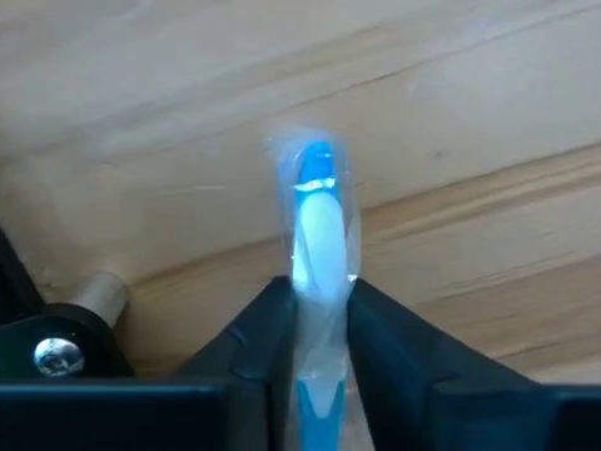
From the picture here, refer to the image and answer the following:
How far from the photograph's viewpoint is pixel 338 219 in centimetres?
8.5

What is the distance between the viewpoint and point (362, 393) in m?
0.089

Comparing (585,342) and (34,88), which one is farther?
(585,342)

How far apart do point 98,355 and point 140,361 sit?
0.030 m

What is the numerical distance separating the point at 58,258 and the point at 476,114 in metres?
0.092

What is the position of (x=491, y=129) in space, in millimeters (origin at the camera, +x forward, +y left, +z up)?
(85, -39, 20)

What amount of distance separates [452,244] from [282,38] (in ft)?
0.192

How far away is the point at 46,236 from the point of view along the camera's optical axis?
0.081 metres

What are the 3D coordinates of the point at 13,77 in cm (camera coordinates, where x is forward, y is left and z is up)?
(7.1, 5.3, 2.7)

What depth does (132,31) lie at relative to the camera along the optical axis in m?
0.071

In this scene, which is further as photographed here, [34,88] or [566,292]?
[566,292]

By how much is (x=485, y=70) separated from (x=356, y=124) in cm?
2.7

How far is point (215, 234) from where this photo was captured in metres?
0.087

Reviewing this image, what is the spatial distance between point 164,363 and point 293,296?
0.125ft

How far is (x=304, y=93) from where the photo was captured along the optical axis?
0.078 meters

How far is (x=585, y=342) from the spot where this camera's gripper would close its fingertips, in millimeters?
73

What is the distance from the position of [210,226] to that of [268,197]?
1.4 centimetres

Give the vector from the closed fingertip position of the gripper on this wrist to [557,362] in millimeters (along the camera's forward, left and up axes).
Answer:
(4, -66, -18)

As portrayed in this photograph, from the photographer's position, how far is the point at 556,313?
107 mm

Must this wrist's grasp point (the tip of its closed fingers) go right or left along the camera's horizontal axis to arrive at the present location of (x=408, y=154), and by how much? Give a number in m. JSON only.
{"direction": "right", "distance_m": 0.018}

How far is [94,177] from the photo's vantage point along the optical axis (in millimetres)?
80

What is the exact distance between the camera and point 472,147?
8.6 centimetres

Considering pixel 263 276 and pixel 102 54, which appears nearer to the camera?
pixel 102 54

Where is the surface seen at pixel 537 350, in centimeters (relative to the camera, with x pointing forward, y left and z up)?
(11.1, -6.3, -3.3)
